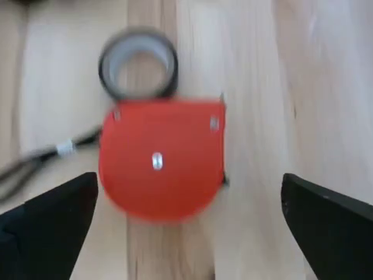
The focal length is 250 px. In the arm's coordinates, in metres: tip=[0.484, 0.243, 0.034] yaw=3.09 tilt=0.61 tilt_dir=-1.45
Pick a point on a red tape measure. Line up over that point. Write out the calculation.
Red tape measure: pixel (160, 158)
Spot straight below the gripper: (191, 187)
Offset right in the picture ~ -0.014 m
Offset up in the picture ~ 0.012 m
Picture right, in the arm's axes = (cos(yaw), sin(yaw)) = (cos(3.09), sin(3.09)) = (-0.999, 0.052)
Picture up, in the arm's axes = (-sin(yaw), cos(yaw)) = (-0.052, -0.999)
Move = offset right * picture right + offset up * picture up = -0.014 * (-0.999, 0.052) + 0.012 * (-0.052, -0.999) = (0.013, -0.013) m
New position = tip + move = (0.484, 0.243) + (0.013, -0.013) = (0.497, 0.230) m
Distance to move = sqrt(0.013**2 + (-0.013)**2) = 0.018 m
Lined up to begin with (within 0.02 m)? 0.018 < 0.02, so yes
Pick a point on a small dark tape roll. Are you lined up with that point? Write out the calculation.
Small dark tape roll: pixel (139, 70)
Spot straight below the gripper: (191, 187)
Offset right in the picture ~ -0.030 m
Offset up in the picture ~ 0.068 m
Picture right, in the arm's axes = (cos(yaw), sin(yaw)) = (cos(3.09), sin(3.09)) = (-0.999, 0.052)
Picture up, in the arm's axes = (-sin(yaw), cos(yaw)) = (-0.052, -0.999)
Move = offset right * picture right + offset up * picture up = -0.030 * (-0.999, 0.052) + 0.068 * (-0.052, -0.999) = (0.026, -0.069) m
New position = tip + move = (0.484, 0.243) + (0.026, -0.069) = (0.510, 0.174) m
Distance to move = sqrt(0.026**2 + (-0.069)**2) = 0.074 m
Lined up (within 0.02 m)? 0.074 >= 0.02, so no
